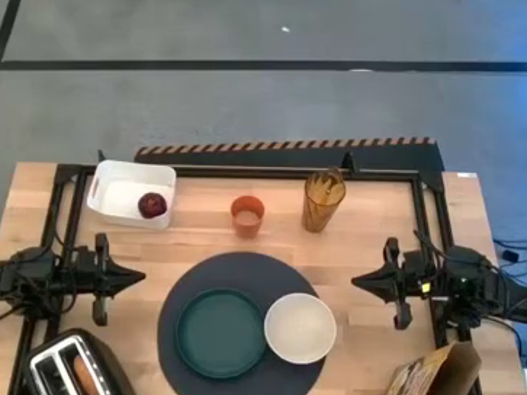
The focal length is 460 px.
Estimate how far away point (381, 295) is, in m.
0.91
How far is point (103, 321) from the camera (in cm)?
85.3
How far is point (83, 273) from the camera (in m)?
0.83
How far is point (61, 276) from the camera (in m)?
0.87
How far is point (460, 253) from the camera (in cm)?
81.1
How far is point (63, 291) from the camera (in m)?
0.88
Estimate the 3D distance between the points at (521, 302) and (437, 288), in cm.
15.2
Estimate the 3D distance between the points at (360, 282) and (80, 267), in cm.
52.5
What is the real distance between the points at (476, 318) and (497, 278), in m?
0.11
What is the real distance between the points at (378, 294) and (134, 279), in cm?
47.9
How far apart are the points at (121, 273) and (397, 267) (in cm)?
53.7
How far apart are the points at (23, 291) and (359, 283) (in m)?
0.63
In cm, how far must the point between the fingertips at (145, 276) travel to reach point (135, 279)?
2.3
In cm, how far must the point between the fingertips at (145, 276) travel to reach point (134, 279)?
2.5
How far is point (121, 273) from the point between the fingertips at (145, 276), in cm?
4.8
